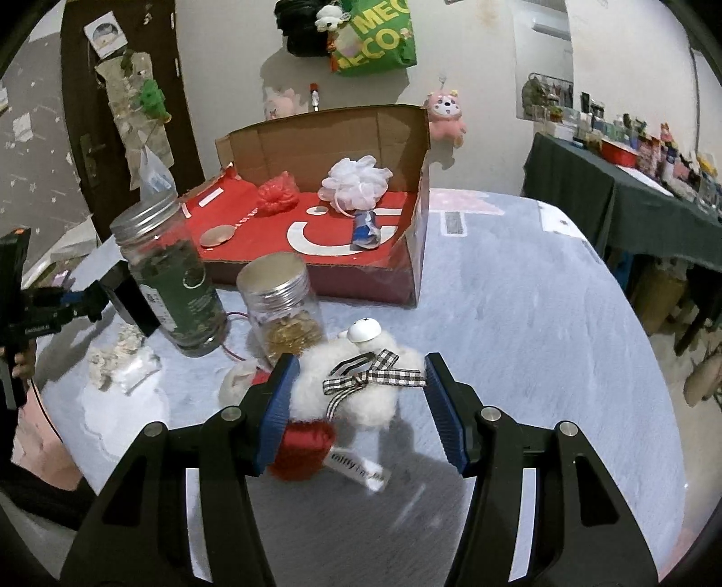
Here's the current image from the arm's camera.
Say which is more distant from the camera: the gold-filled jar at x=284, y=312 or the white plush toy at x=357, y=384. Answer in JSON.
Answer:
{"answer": "gold-filled jar"}
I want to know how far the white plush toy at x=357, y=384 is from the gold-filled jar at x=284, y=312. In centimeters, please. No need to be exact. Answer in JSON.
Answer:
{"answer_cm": 6}
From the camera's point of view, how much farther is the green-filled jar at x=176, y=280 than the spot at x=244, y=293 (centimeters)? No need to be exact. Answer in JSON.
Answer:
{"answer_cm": 2}
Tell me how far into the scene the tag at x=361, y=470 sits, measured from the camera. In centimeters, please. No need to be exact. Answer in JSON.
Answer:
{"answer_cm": 12}
